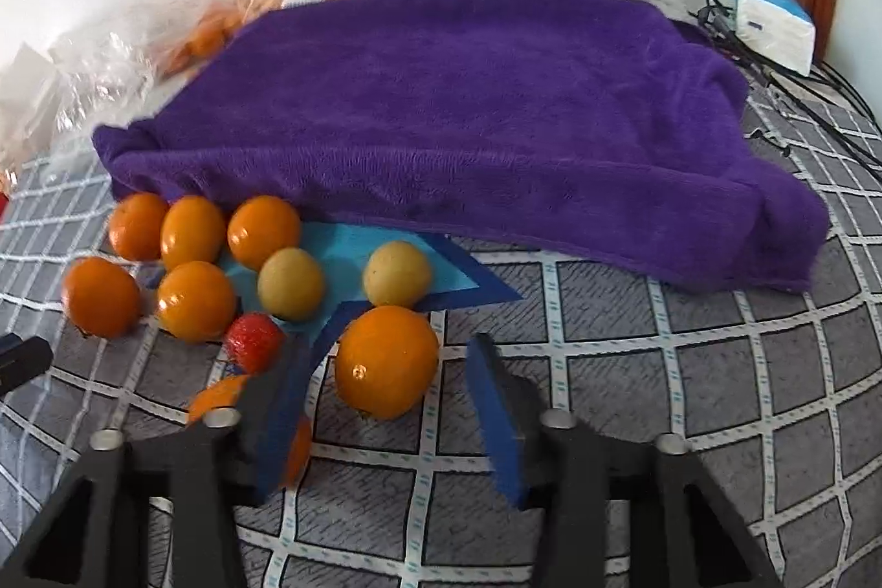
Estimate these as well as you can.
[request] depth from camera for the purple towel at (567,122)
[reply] 18.8 cm
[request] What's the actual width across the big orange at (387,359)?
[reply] 3.0 cm
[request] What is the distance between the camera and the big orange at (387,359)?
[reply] 10.9 cm
